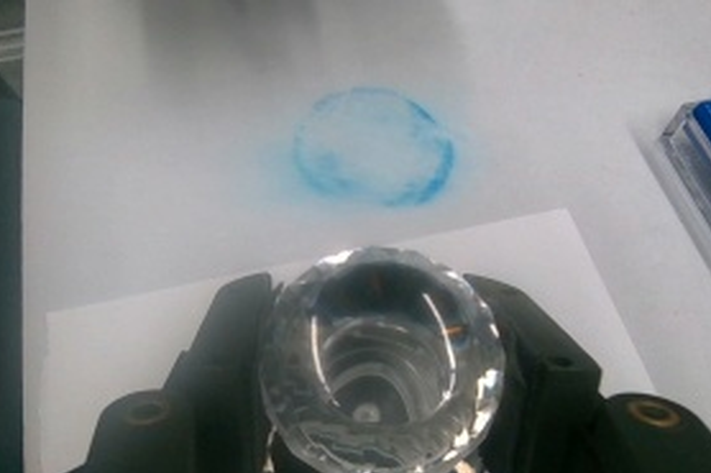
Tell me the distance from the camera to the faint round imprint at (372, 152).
About 169 millimeters.
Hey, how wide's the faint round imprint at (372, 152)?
About 48 millimeters.
